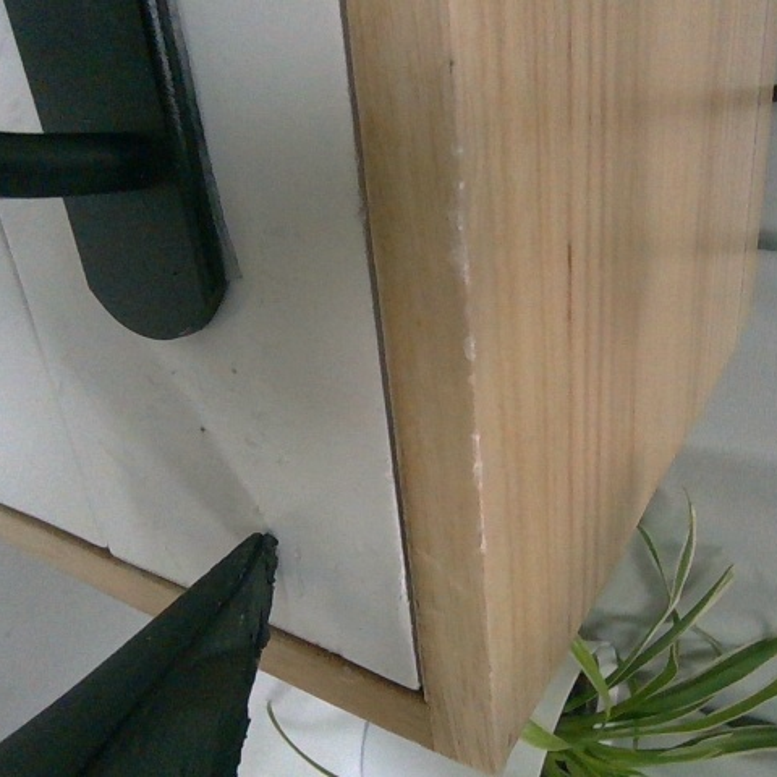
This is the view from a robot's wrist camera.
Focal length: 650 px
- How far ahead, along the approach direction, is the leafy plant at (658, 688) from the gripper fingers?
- Approx. 20.6 centimeters
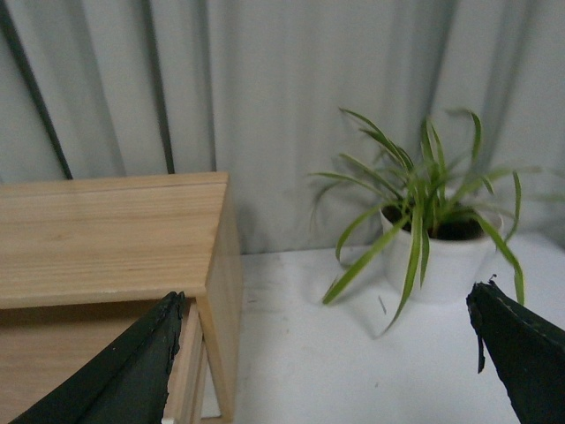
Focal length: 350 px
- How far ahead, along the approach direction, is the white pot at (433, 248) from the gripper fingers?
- Approx. 31.7 centimeters
